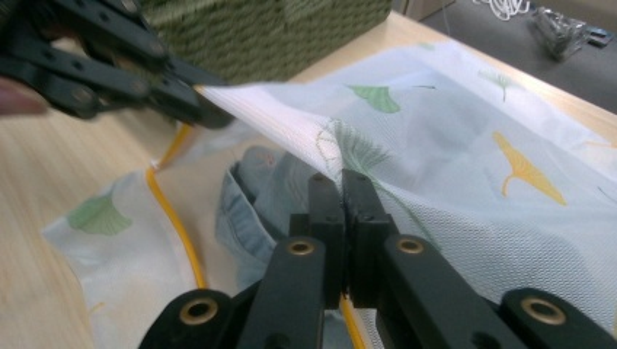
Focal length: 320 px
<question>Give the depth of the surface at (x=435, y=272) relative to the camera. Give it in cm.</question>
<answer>Looks like 6.1 centimetres.</answer>
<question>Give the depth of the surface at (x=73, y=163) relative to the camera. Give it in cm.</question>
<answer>Looks like 30.1 centimetres.</answer>
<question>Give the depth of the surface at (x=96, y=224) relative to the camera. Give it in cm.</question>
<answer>Looks like 26.4 centimetres.</answer>
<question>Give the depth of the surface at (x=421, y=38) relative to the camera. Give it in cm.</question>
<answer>Looks like 46.7 centimetres.</answer>
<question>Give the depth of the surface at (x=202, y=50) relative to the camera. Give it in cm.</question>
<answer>Looks like 27.9 centimetres.</answer>
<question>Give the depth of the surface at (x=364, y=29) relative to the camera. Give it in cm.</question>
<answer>Looks like 46.3 centimetres.</answer>
